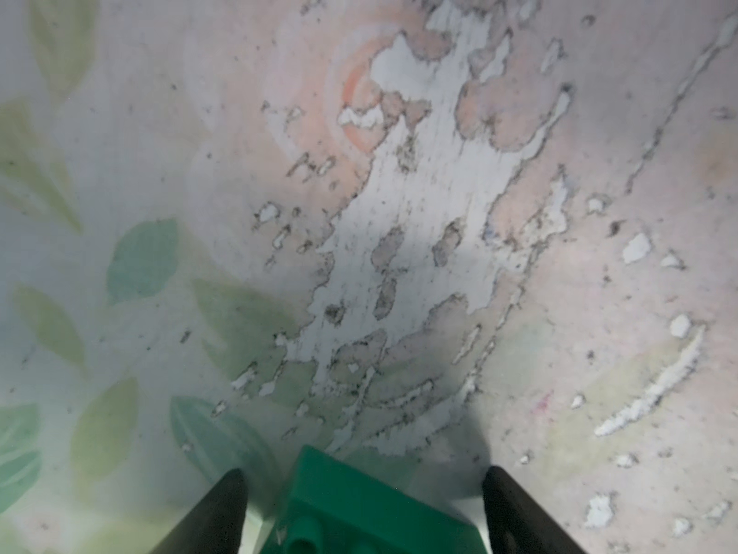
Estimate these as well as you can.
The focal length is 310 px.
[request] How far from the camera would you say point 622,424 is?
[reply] Roughly 91 mm.
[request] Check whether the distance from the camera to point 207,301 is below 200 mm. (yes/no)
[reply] Yes
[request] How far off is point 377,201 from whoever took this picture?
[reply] Estimated at 81 mm.
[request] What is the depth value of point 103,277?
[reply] About 82 mm from the camera.
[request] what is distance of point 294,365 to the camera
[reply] Close to 86 mm.
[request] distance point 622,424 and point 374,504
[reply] Close to 76 mm.
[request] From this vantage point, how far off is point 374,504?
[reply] Point 374,504 sits about 83 mm away.
